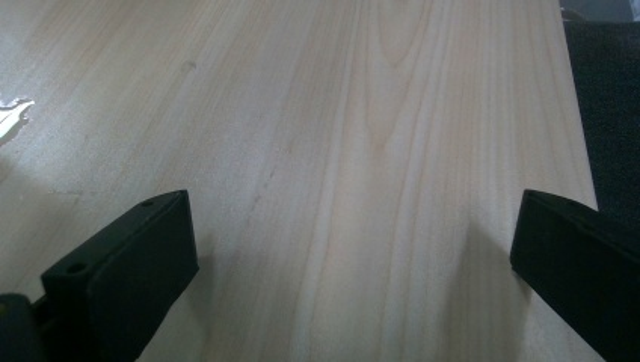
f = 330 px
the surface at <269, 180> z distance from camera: 10.8 cm.
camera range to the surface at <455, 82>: 12.8 cm.
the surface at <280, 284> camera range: 9.2 cm.
